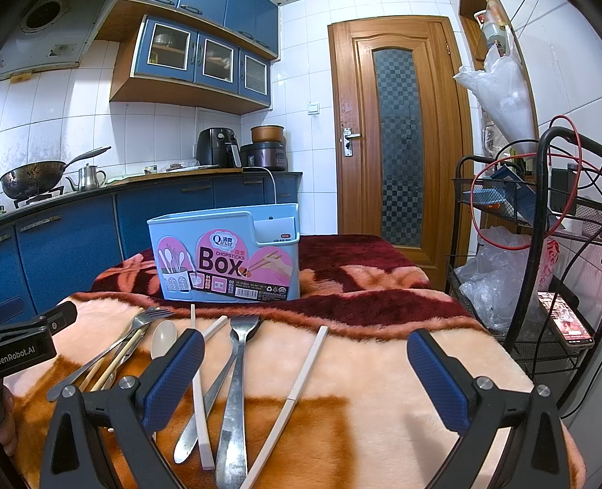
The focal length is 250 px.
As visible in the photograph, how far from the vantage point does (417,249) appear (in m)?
1.39

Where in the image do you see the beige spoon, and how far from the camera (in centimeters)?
(163,337), 19.0 centimeters

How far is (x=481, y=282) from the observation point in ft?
1.09

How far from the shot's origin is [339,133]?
4.589 ft

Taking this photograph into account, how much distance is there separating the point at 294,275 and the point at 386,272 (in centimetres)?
14.4

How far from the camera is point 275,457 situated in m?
0.09

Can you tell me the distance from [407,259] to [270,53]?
1.79 meters

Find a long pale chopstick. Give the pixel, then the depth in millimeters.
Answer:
(292, 399), 133 millimeters

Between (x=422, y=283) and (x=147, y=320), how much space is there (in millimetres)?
350

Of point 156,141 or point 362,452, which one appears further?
point 156,141

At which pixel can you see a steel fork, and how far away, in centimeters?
(235, 391), 13.8 centimeters

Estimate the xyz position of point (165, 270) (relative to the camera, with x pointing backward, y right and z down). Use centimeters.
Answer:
(-27.8, -17.2, 3.1)

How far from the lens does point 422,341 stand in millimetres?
89

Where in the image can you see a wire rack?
(532,266)

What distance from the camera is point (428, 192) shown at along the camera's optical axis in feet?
4.21

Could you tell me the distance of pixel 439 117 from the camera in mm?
1135

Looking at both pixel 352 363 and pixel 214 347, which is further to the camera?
pixel 214 347

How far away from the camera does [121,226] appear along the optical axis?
0.67 meters

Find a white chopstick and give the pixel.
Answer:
(199, 399)

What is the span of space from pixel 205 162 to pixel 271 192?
42.7cm

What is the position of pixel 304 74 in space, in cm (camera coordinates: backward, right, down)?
(-145.1, 2.1, -121.8)

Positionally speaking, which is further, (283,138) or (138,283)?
(283,138)
